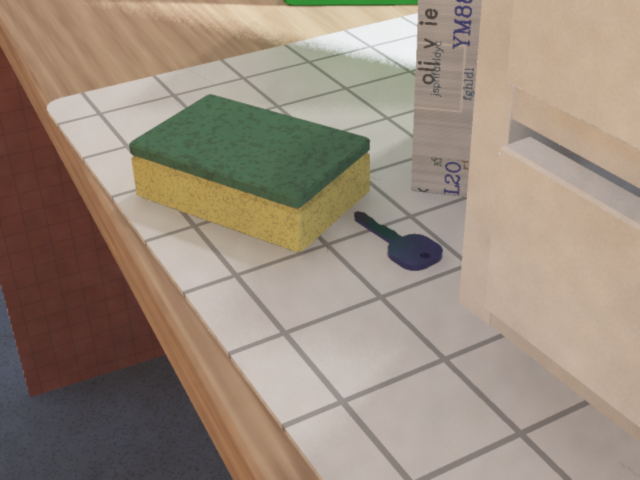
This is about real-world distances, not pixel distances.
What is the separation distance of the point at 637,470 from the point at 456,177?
0.16 m

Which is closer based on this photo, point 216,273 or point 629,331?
point 629,331

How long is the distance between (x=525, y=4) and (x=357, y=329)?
13.3 centimetres

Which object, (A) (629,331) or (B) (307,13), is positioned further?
(B) (307,13)

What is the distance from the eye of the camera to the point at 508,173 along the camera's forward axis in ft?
0.94

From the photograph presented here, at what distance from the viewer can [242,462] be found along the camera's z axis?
30.2 cm

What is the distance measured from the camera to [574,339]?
0.937ft

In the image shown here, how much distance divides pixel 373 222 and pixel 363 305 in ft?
0.17

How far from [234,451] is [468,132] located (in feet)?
0.55

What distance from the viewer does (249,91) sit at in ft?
1.66

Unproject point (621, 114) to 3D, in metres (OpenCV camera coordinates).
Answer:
(0.076, -0.031, 0.241)

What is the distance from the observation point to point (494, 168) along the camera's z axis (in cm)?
31.1

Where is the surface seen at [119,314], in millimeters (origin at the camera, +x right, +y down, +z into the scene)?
(-320, 119, 1538)

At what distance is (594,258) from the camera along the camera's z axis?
10.51 inches

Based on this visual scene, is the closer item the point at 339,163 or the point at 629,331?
the point at 629,331

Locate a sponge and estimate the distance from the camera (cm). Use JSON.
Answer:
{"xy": [252, 170], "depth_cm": 38.2}

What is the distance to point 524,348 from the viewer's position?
0.33m

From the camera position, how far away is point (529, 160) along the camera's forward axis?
0.913ft
